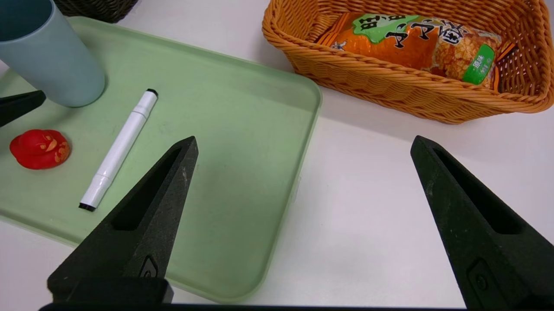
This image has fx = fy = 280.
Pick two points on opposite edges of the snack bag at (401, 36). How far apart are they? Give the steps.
Actual size ≈ 19.7 cm
Opposite edges: (337, 20), (494, 61)
Apparent size = sqrt((494 - 337)^2 + (61 - 20)^2) = 162 px
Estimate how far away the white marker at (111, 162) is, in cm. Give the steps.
Actual size ≈ 14.9 cm
Opposite edges: (86, 209), (152, 89)
Apparent size = sqrt((152 - 86)^2 + (209 - 89)^2) = 137 px
Distance from the camera = focal length * actual size / apparent size = 280 * 14.9 / 137 = 30.5 cm
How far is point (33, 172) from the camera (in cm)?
29.9
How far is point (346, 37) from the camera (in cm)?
33.1
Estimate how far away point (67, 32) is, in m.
0.27
